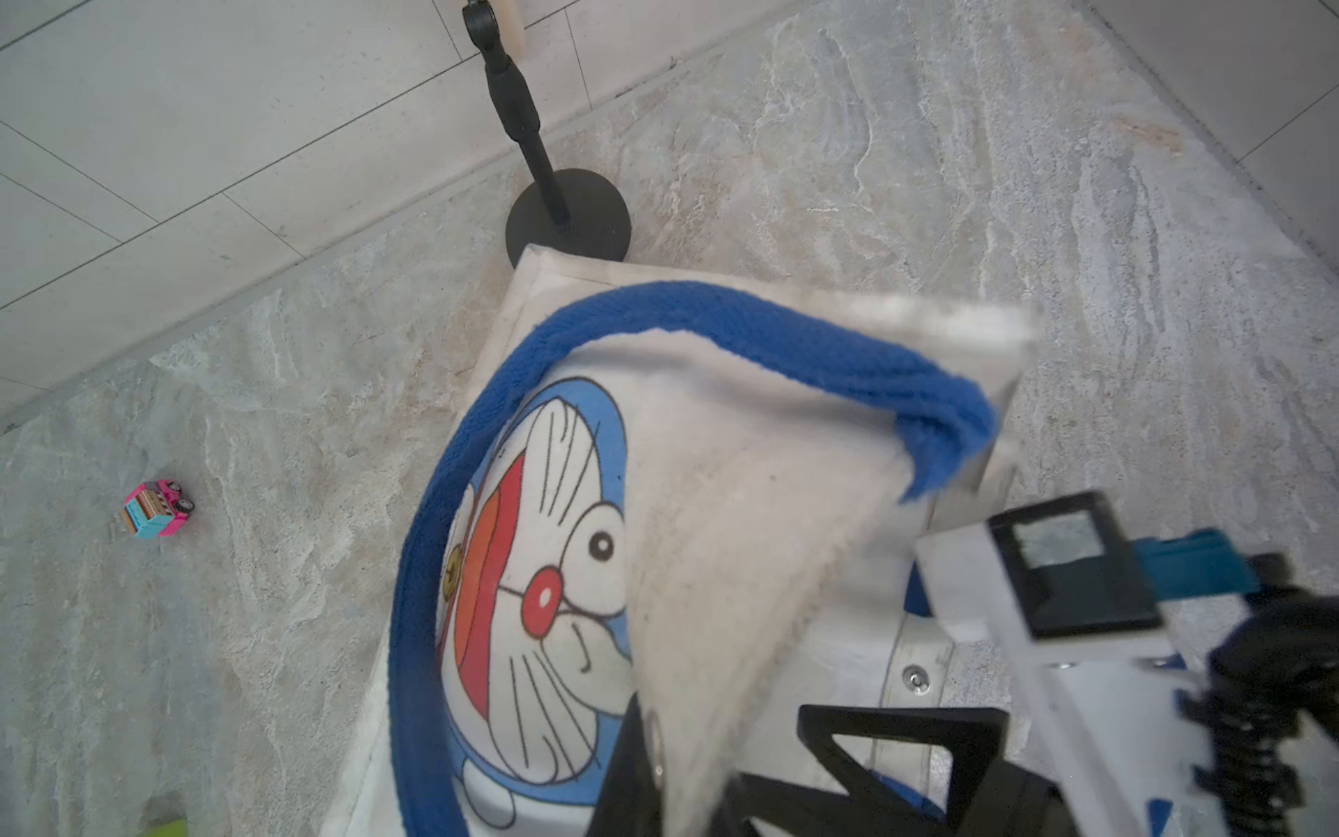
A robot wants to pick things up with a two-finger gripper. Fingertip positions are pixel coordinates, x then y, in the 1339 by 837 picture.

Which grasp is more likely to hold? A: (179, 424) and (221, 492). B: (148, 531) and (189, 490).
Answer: B

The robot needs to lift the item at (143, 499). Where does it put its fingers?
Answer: [[150, 472], [188, 547]]

